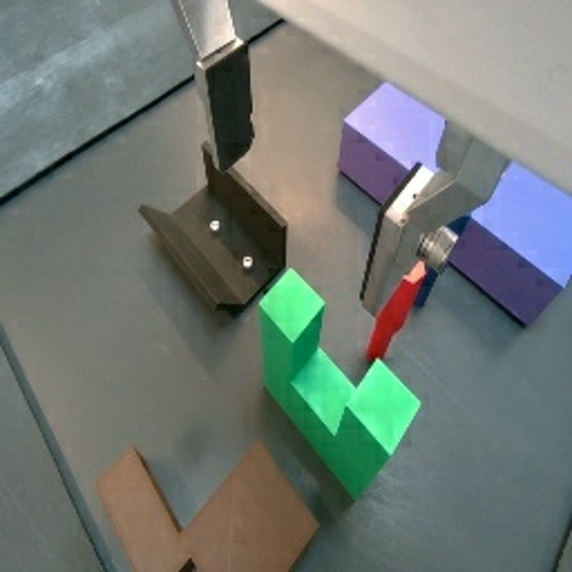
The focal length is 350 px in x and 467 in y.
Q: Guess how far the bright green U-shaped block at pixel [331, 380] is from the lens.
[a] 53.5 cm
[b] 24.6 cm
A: [b]
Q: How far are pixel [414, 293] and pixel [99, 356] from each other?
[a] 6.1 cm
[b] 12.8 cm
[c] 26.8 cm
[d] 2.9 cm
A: [c]
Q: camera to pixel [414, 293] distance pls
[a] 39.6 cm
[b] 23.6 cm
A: [b]
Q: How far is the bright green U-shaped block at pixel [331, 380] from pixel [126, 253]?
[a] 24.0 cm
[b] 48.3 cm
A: [a]
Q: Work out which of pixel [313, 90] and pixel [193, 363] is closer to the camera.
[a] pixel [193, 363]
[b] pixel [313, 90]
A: [a]
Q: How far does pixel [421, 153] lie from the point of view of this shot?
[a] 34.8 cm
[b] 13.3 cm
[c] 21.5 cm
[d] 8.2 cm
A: [a]
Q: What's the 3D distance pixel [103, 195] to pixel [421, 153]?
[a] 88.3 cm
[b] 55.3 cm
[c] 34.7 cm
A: [c]
